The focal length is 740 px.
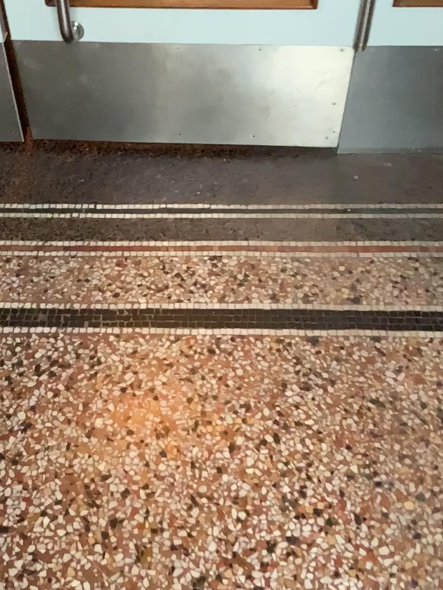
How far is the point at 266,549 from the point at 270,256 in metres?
0.70

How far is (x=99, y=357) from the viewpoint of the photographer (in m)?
1.56

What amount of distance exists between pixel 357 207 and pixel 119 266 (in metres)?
0.62

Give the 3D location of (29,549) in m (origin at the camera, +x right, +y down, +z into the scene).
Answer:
(-0.34, 0.44, 1.30)

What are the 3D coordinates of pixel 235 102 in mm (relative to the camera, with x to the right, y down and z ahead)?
(36, -498, 1900)

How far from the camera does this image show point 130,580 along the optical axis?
4.18 ft

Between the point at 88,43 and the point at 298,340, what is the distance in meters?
0.87

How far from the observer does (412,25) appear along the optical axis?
5.68 ft

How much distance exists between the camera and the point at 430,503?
138 cm

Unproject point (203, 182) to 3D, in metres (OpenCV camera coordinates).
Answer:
(-0.05, -0.30, 1.94)

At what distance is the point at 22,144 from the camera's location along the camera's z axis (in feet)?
6.52

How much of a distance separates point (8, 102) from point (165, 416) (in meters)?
0.97

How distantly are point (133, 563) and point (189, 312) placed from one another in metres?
0.56

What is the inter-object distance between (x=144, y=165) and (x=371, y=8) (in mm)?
692

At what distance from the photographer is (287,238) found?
181cm

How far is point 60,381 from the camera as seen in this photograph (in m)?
1.52

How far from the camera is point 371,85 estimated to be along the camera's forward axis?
1.85 meters

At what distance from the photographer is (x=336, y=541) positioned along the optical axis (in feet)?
4.37
